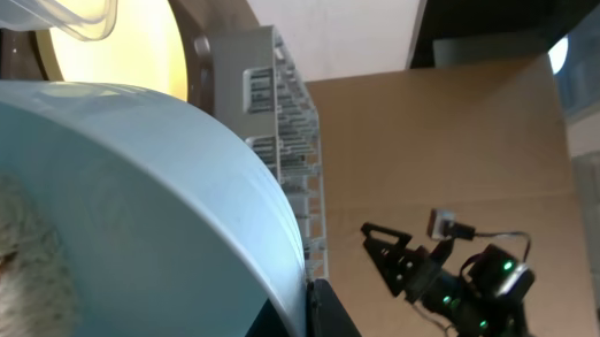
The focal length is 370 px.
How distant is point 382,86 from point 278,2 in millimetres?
493

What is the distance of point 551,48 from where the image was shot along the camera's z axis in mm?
1080

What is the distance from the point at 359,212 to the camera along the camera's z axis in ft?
3.626

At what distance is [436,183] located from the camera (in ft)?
3.539

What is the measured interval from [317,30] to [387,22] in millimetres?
169

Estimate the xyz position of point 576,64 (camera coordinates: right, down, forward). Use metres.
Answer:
(1.396, -0.523, 1.870)

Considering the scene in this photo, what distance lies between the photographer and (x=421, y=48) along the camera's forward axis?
1050mm

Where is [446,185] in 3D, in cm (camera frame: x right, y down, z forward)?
(42.0, 4.9, 107.2)

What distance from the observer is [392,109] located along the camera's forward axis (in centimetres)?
113.6

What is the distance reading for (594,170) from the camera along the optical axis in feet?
7.705

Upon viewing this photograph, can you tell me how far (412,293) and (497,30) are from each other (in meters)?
0.870

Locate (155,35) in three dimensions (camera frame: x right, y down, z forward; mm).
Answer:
(-146, -135, 375)

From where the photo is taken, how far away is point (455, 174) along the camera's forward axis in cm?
107.3

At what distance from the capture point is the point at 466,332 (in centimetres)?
50.9

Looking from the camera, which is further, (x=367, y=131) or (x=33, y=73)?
(x=367, y=131)

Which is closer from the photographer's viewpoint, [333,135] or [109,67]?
[109,67]

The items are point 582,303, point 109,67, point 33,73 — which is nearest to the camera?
point 33,73

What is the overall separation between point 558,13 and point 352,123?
0.601 m

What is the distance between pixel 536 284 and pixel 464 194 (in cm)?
29.3

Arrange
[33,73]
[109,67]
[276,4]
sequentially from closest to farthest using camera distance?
[33,73], [109,67], [276,4]

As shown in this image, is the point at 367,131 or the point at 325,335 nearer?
the point at 325,335

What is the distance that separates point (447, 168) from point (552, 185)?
10.94 inches

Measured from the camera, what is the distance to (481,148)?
42.15 inches
